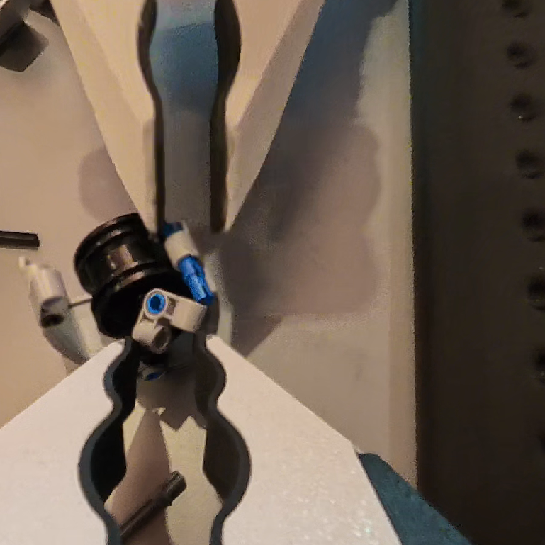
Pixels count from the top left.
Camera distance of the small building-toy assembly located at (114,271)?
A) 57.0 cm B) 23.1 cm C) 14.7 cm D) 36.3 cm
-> C
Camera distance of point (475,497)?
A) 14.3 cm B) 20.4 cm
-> A
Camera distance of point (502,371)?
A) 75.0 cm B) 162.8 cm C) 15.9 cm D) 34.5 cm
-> C
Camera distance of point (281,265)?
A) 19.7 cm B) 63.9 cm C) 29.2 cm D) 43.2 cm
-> A
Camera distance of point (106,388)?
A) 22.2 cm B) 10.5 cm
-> B
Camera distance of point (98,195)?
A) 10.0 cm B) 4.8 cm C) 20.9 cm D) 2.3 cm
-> C
